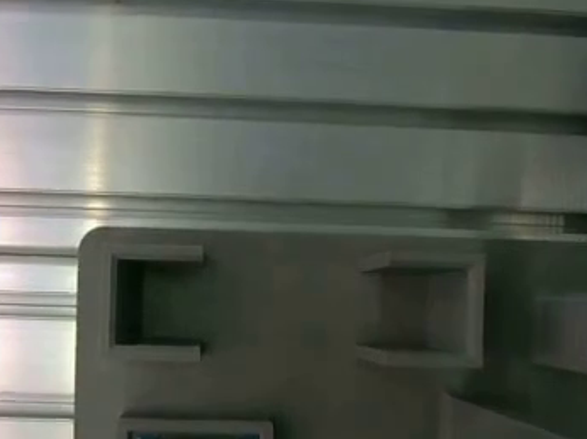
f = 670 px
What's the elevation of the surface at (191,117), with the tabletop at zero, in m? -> 0.000m
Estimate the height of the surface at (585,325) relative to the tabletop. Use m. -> 0.038m
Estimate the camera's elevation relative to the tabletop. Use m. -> 0.264m
